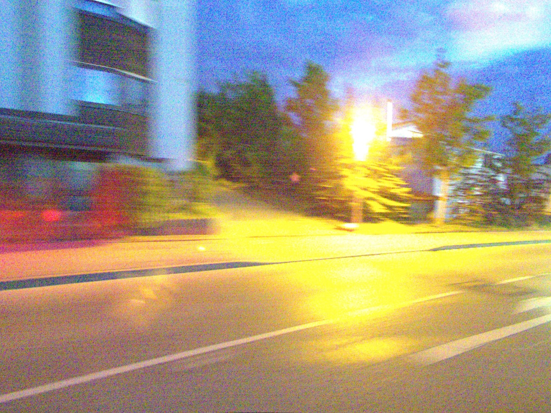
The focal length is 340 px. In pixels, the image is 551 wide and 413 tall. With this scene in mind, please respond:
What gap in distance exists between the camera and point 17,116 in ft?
30.3

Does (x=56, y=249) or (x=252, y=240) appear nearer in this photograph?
(x=56, y=249)

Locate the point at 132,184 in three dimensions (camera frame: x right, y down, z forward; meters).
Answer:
(-3.72, -0.54, 8.67)

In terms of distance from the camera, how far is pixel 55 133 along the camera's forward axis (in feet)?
30.3

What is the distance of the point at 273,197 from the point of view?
2047 cm

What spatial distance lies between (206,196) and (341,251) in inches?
191

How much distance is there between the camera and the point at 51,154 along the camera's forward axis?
10259 millimetres

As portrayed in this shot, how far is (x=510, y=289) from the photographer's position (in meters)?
6.58

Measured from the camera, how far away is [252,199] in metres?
21.0

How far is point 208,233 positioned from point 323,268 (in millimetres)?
4297

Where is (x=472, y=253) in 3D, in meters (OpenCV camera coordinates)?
(6.50, 1.49, 11.47)

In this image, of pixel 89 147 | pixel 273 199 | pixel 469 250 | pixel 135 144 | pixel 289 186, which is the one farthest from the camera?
pixel 289 186

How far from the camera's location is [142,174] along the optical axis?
29.1ft

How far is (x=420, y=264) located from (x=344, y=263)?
2.09 metres

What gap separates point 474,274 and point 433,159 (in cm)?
1107

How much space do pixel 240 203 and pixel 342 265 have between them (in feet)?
35.7

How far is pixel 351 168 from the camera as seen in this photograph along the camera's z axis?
1473 cm

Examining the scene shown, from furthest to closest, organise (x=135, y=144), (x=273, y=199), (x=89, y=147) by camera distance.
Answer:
(x=273, y=199) > (x=135, y=144) > (x=89, y=147)

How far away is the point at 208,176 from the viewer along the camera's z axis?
13.7 metres

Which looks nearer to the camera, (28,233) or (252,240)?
(28,233)

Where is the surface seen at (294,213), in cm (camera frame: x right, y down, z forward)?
(94, 32, 1717)

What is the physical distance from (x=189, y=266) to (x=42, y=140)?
5538 mm

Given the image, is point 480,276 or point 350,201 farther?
point 350,201
